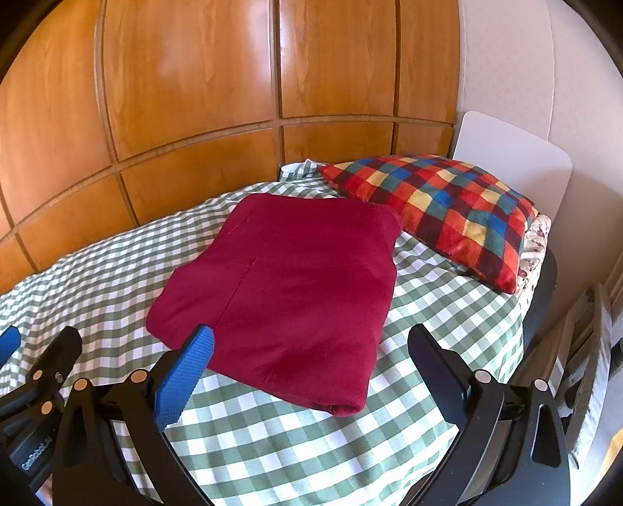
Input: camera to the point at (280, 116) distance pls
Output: Measured from the camera, the point at (280, 116) is 49.7 centimetres away.
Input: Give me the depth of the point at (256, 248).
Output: The camera is separated from the point at (256, 248) by 24.0 centimetres.
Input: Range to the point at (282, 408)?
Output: The point at (282, 408) is at a depth of 17.5 centimetres.
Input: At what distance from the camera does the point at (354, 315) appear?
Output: The picture puts the point at (354, 315) at a depth of 18.9 centimetres.
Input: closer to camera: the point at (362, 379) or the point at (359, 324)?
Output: Between the point at (362, 379) and the point at (359, 324), the lens is nearest to the point at (362, 379).
